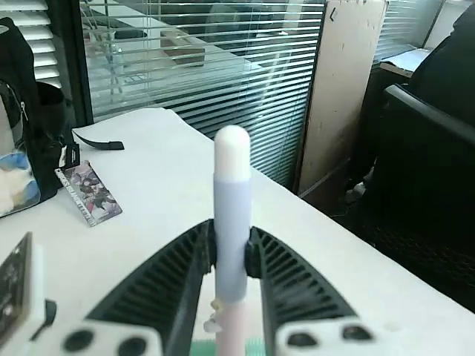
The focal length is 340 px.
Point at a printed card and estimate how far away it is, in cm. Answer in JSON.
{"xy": [88, 196], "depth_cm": 42.2}
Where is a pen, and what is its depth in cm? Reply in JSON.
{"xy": [229, 193], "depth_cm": 12.2}
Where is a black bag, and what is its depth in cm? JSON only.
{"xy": [21, 141], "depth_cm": 37.5}
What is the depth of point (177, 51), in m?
0.71
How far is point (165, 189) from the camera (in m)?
0.51
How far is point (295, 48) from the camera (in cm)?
98.0
